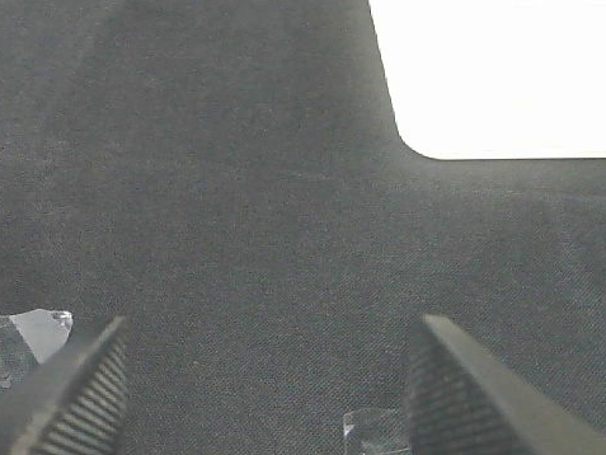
**I need the depth offset of the spot at x=107, y=141 relative to the spot at x=464, y=28, please. In mm, please. Reply in plain English.**
88 millimeters behind.

**I need the depth offset of the spot at x=118, y=74 relative to the spot at x=430, y=89, please. In mm, please. Reply in plain English.**
78 millimeters behind.

**I need the depth offset of the spot at x=522, y=177 relative to the spot at x=602, y=310, please. In mm, please. Reply in plain English.**
67 millimeters behind.

**how far is the spot at x=400, y=442 from the spot at x=602, y=310 in real life
In mm, please. Reply in plain English.**
roughly 172 millimeters

**Tell me how far into the scene the spot at x=400, y=442 sits, measured from the camera. In mm, please. Reply in plain English.**
It's 373 millimeters away.

**how far between the spot at x=430, y=89 and the spot at x=118, y=74
In mm, please. Reply in plain English.**
I'd say 265 millimeters.

